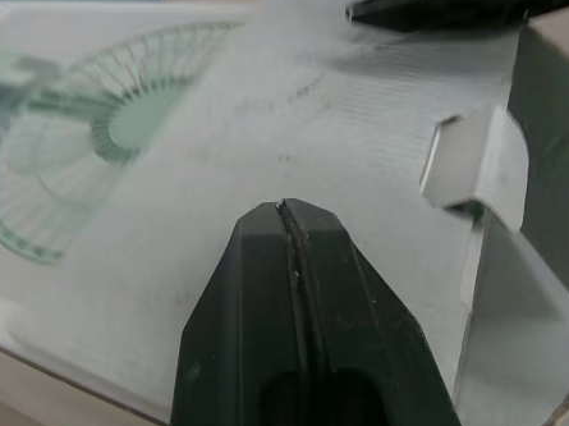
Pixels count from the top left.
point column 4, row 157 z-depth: 15.1 centimetres
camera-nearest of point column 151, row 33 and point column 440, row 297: point column 440, row 297
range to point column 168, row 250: 11.3 centimetres
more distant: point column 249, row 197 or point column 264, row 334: point column 249, row 197
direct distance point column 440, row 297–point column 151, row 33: 15.3 centimetres
